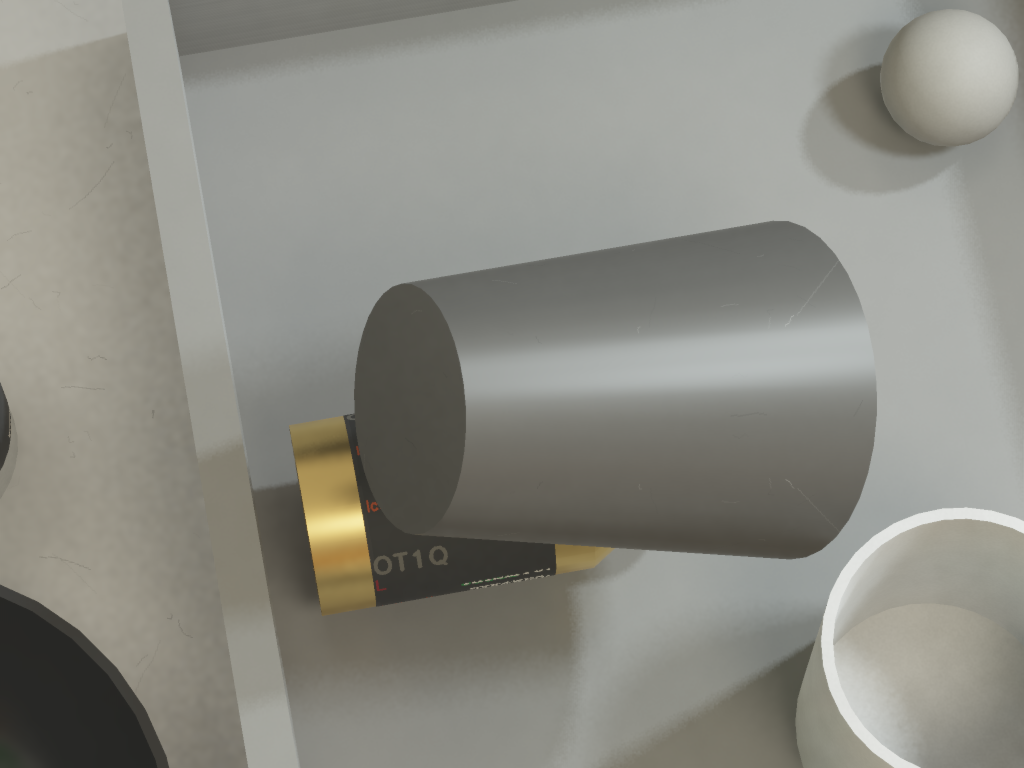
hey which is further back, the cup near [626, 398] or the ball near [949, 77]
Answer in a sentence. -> The ball, it's more distant.
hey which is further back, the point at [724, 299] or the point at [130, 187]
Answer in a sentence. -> The point at [130, 187], it's more distant.
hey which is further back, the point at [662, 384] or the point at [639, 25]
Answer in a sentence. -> The point at [639, 25], it's more distant.
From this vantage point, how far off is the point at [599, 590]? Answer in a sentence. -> I'd say 38 in.
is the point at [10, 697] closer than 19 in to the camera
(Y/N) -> N
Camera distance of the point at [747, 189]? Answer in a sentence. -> Its depth is about 40 in.
